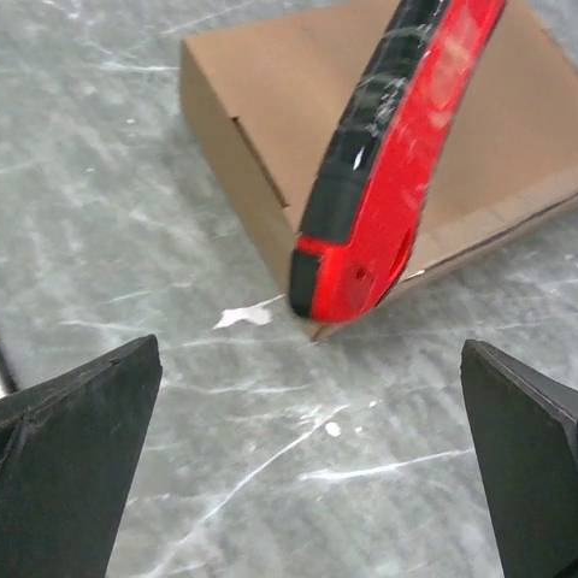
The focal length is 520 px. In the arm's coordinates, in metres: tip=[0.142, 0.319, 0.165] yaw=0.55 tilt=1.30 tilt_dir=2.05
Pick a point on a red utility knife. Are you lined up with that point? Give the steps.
Red utility knife: pixel (369, 192)
Going straight down, the gripper lands at: (250, 432)
Offset right in the image: about 0.008 m
Offset up in the image: about 0.034 m
Image right, in the arm's axes = (cos(yaw), sin(yaw)) = (cos(0.55), sin(0.55)) = (0.853, 0.523)
Image up, in the arm's axes = (-sin(yaw), cos(yaw)) = (-0.523, 0.853)
Move = offset right * image right + offset up * image up = 0.008 * (0.853, 0.523) + 0.034 * (-0.523, 0.853) = (-0.011, 0.033) m
Goal = tip + move = (0.142, 0.319) + (-0.011, 0.033) = (0.131, 0.352) m
Distance to move = sqrt((-0.011)^2 + 0.033^2) = 0.035 m
Lined up (within 0.02 m)? 0.035 >= 0.02, so no
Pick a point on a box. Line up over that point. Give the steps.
Box: pixel (540, 147)
Going straight down, the gripper lands at: (250, 432)
Offset right in the image: about 0.168 m
Offset up in the image: about 0.178 m
Image right, in the arm's axes = (cos(yaw), sin(yaw)) = (cos(0.55), sin(0.55)) = (0.853, 0.523)
Image up, in the arm's axes = (-sin(yaw), cos(yaw)) = (-0.523, 0.853)
Move = offset right * image right + offset up * image up = 0.168 * (0.853, 0.523) + 0.178 * (-0.523, 0.853) = (0.050, 0.240) m
Goal = tip + move = (0.142, 0.319) + (0.050, 0.240) = (0.192, 0.559) m
Distance to move = sqrt(0.050^2 + 0.240^2) = 0.245 m
Lined up before moving (within 0.02 m)? 0.245 >= 0.02, so no
